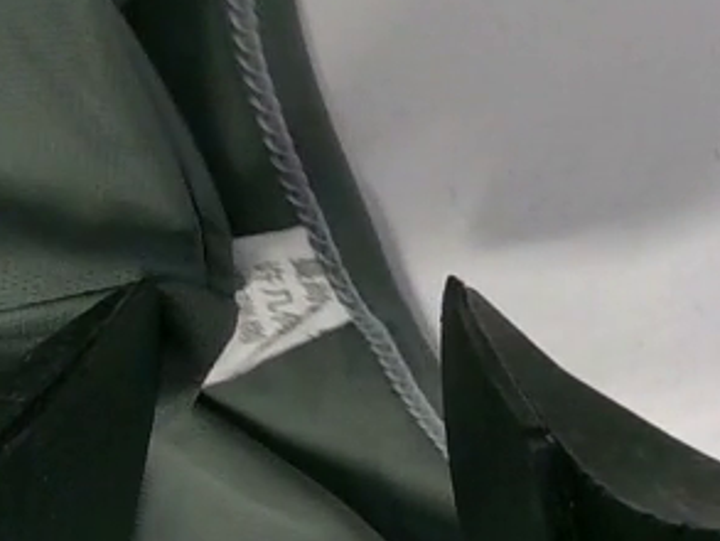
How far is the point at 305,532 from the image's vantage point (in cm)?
17.8

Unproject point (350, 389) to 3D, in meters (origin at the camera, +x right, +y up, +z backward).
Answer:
(-0.002, -0.021, -0.176)

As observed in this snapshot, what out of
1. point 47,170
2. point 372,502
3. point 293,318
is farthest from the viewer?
point 372,502

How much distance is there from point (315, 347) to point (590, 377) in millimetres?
50

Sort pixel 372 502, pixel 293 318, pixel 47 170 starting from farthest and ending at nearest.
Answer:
pixel 372 502
pixel 293 318
pixel 47 170

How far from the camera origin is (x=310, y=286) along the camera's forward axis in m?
0.165

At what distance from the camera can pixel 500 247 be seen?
163mm

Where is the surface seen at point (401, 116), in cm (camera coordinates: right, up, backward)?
(0.6, 2.4, -15.0)

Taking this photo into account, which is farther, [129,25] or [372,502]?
[372,502]

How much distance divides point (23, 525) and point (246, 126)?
0.078 meters

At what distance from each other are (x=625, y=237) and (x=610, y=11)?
1.54 inches

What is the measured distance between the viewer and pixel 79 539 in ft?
0.344

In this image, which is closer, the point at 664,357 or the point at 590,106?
the point at 590,106

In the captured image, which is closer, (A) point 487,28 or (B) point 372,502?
(A) point 487,28

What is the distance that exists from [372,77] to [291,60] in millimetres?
13

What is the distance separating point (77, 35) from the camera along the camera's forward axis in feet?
0.434

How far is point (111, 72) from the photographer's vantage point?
0.441ft

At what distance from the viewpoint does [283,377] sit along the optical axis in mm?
173

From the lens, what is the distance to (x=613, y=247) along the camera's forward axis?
0.535 ft

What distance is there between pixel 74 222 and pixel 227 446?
53 millimetres

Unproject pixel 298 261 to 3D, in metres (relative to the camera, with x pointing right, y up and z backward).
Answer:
(-0.010, 0.002, -0.162)

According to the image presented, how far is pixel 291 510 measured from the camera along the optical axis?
177 millimetres

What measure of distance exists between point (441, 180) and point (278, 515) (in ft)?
0.222
